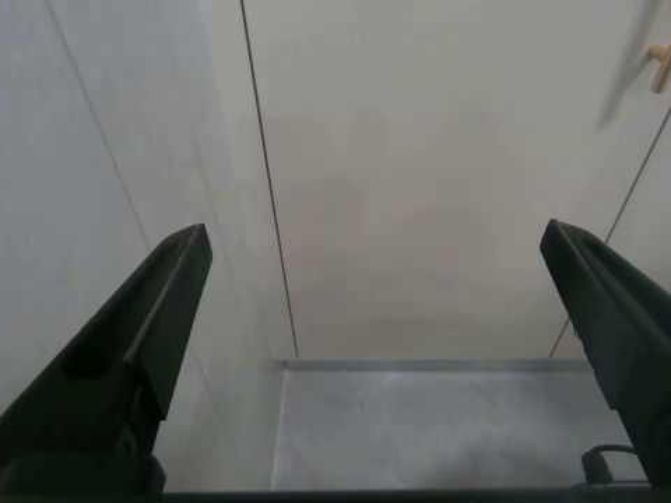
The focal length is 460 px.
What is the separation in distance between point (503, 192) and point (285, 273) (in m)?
0.283

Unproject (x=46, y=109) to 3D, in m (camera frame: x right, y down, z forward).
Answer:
(-0.110, -0.054, 0.174)

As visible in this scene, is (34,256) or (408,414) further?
(408,414)

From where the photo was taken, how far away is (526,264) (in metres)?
0.579

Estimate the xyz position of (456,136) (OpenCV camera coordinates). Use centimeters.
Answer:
(11.6, -11.1, 43.4)

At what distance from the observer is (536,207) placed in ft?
1.658

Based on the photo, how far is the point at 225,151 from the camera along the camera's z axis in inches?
16.96

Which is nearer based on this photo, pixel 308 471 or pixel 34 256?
pixel 34 256

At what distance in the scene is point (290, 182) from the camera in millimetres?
478

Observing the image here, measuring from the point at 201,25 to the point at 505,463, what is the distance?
71.3cm

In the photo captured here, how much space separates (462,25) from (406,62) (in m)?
0.052

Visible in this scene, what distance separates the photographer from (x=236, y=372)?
1.615 ft

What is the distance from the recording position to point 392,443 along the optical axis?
0.721 meters

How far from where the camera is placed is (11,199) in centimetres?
15.8

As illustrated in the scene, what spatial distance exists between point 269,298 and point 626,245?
1.511ft

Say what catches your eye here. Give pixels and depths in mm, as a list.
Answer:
- grey floor (431, 419): 747 mm

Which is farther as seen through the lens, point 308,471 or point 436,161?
point 308,471

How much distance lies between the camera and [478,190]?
1.586ft
